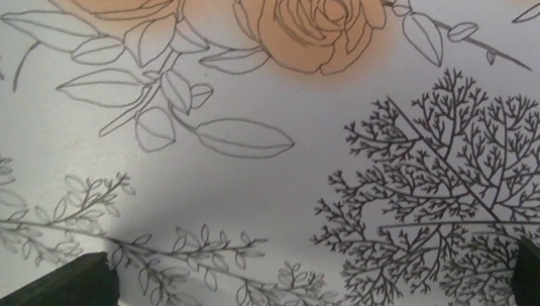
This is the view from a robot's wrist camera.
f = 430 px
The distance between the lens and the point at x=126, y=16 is 3.5 inches.
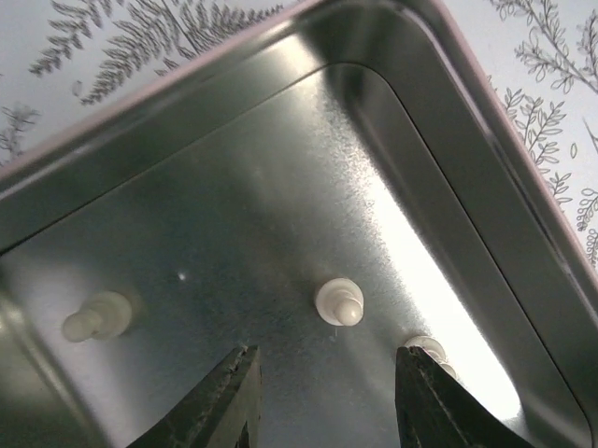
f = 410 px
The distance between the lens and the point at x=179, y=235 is 5.6 inches.
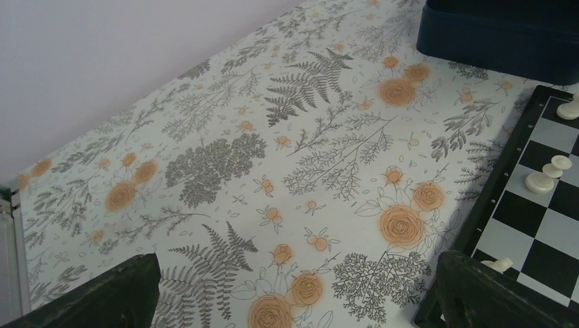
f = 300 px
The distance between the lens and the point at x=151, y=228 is 13.0 inches.
